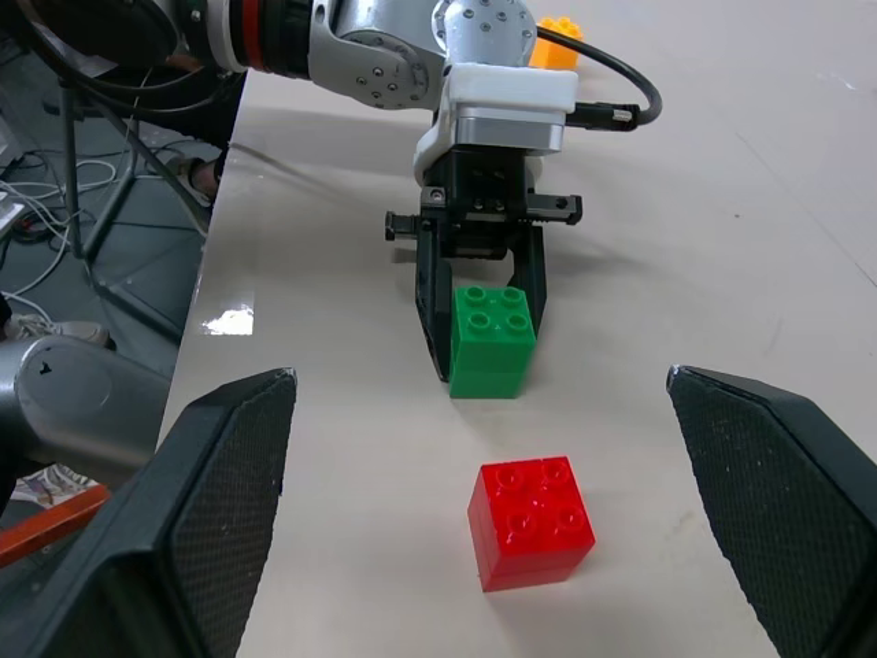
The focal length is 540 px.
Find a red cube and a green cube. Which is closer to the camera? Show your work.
Red cube: pixel (528, 514), depth: about 16.8 cm
Green cube: pixel (491, 336), depth: about 21.5 cm
Depths: 16.8 < 21.5
Answer: red cube
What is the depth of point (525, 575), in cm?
17.6
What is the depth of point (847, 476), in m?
0.06
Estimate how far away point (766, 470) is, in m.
0.07
